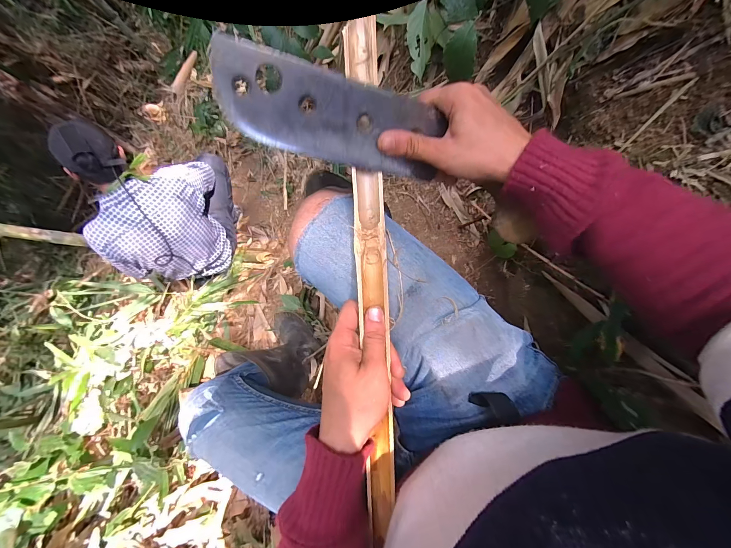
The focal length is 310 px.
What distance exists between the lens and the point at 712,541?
12.7 centimetres

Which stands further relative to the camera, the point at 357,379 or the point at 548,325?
the point at 548,325

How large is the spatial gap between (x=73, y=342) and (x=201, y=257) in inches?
30.90

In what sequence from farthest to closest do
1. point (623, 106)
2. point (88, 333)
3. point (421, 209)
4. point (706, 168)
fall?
point (88, 333) → point (421, 209) → point (623, 106) → point (706, 168)

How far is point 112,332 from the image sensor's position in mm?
1528

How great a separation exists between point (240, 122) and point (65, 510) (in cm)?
128.2

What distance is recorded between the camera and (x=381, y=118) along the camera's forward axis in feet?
0.947

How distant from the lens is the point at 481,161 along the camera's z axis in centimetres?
27.6

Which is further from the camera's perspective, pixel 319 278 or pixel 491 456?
pixel 319 278

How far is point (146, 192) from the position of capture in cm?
110.3

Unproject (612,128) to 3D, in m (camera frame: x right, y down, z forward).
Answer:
(0.333, -0.196, 0.419)

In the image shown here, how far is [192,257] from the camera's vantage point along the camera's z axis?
130.9 cm

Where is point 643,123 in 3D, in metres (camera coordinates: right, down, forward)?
(0.344, -0.185, 0.384)

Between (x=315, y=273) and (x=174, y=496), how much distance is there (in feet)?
2.131

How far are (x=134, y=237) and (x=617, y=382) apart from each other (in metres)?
1.402

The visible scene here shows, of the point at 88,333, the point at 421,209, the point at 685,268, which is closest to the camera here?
the point at 685,268

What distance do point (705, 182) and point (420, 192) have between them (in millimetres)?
484

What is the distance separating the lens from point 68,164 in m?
0.984

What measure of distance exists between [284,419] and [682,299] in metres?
0.458

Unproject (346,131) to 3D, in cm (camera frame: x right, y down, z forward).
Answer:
(-1.7, -13.0, 28.4)

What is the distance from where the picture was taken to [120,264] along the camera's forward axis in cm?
117.6

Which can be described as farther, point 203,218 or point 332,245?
point 203,218

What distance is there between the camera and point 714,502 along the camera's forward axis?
13.9cm
